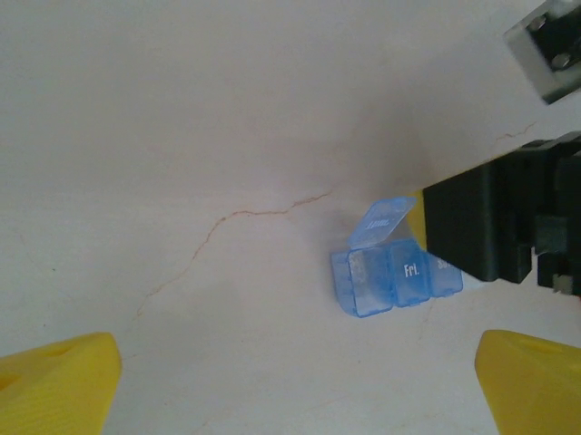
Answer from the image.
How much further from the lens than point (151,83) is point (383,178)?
About 2.1 inches
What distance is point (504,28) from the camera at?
About 12.6 inches
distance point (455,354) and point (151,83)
About 10.2 inches
